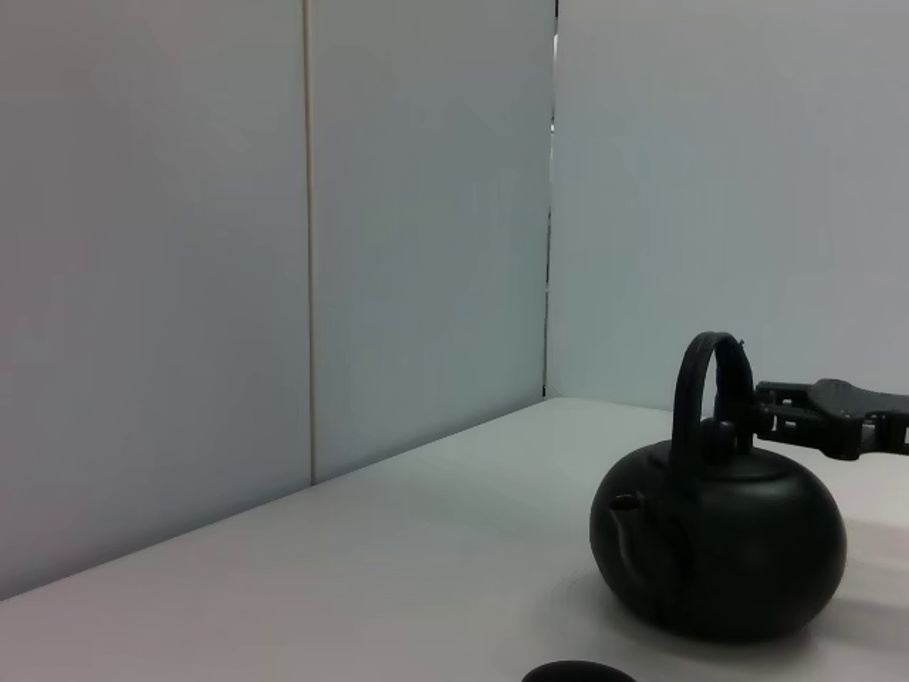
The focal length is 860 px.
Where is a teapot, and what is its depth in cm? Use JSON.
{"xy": [717, 547], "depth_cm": 42.5}
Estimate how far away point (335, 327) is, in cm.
72.1
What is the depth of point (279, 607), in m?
0.497
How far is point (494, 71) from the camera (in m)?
0.884
